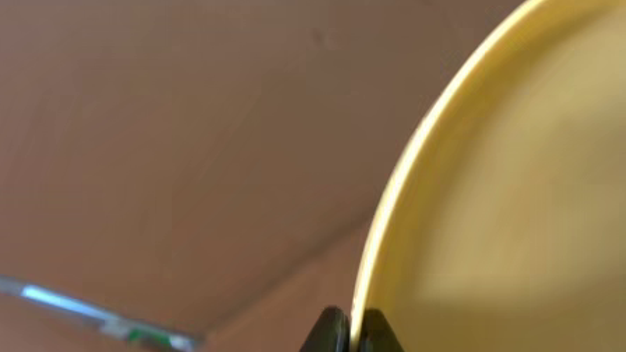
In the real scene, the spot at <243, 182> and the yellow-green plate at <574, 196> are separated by 55 centimetres, point to point.
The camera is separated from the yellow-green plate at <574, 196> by 11 centimetres.
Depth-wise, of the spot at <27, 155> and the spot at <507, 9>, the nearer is the spot at <507, 9>.
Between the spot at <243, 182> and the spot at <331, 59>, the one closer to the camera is the spot at <331, 59>.
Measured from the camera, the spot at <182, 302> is 85 centimetres away.
